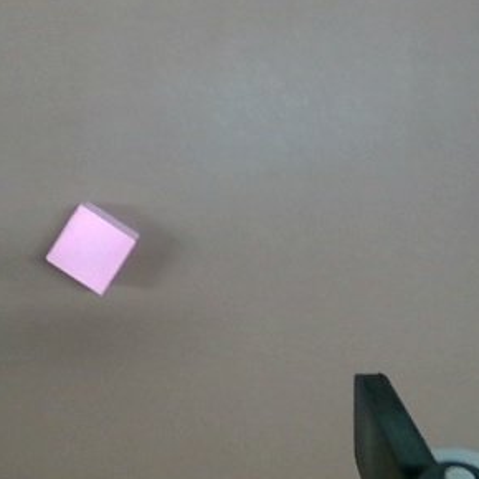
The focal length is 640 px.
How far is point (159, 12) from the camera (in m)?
0.661
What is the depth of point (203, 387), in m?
0.658
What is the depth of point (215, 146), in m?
0.662
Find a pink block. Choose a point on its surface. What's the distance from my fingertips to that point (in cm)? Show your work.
Where the fingertips would meet: at (168, 384), depth ≈ 16.4 cm
Pink block: at (94, 243), depth ≈ 59.6 cm
Forward = object depth - fingertip depth = 59.6 - 16.4 = 43.2 cm
Right of the fingertips ≈ -9.7 cm
Down from the fingertips ≈ 2.6 cm
Straight-line distance = √(forward² + right² + down²) = √(43.2² + (-9.7)² + 2.6²) = 44.4 cm
